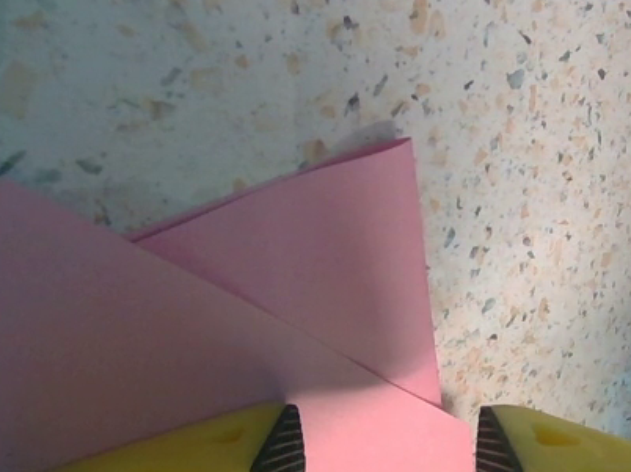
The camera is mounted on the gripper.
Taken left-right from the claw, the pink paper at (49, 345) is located four centimetres to the left.
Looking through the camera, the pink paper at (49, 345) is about seven centimetres away.
